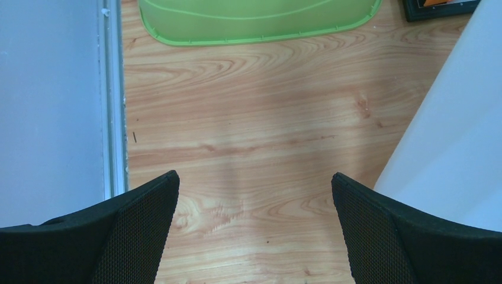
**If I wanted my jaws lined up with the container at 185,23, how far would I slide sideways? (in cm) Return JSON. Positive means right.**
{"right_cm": -9.4}

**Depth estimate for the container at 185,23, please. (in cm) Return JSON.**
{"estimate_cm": 32.8}

